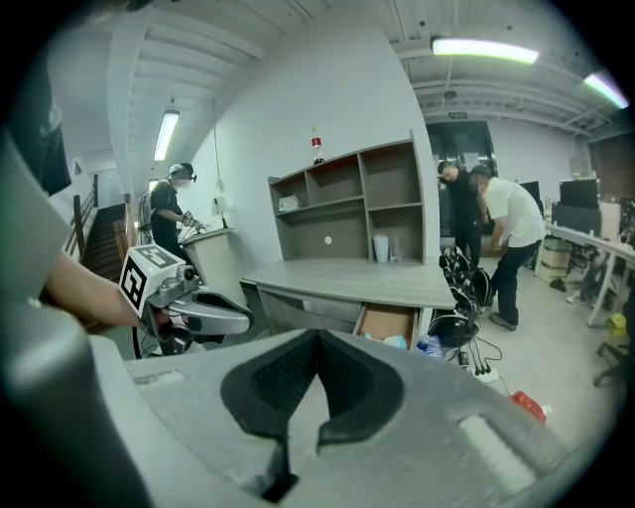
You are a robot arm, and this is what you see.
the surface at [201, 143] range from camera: 1.521 m
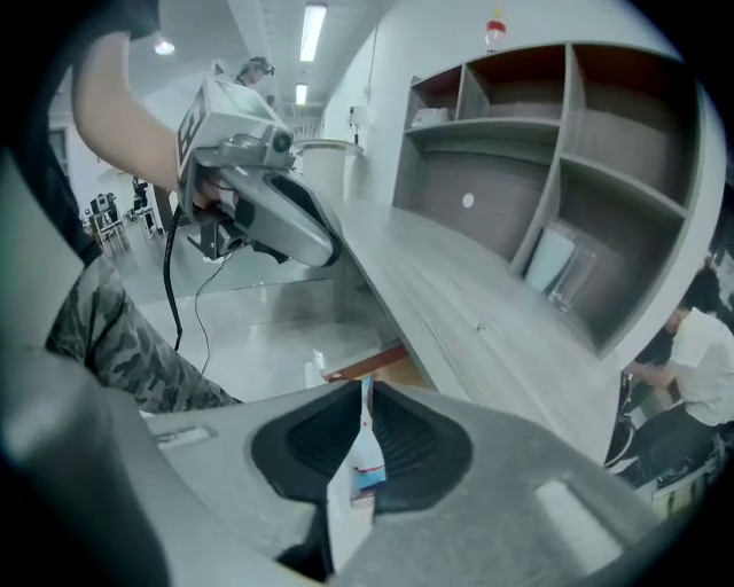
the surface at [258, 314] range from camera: 0.943 m
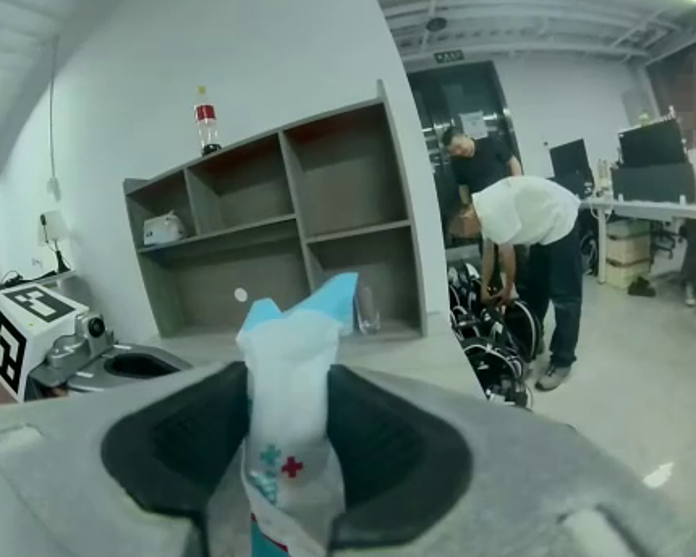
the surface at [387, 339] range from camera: 0.623 m
